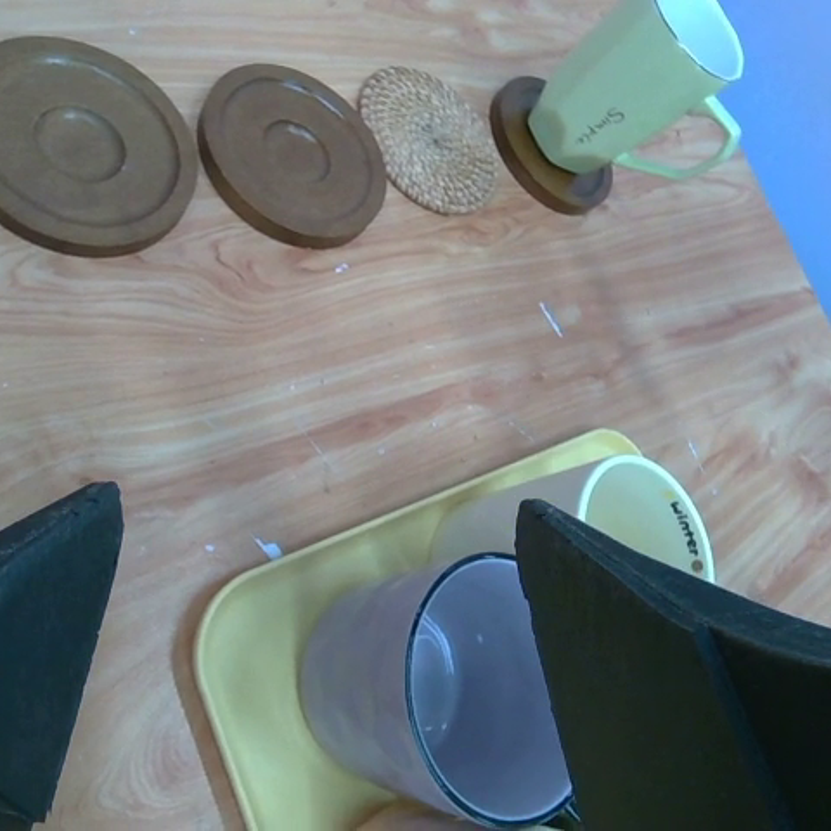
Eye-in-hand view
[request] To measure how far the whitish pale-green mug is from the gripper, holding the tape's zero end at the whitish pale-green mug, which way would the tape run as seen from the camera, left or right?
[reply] Left
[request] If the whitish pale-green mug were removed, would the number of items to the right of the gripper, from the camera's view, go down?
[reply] Yes
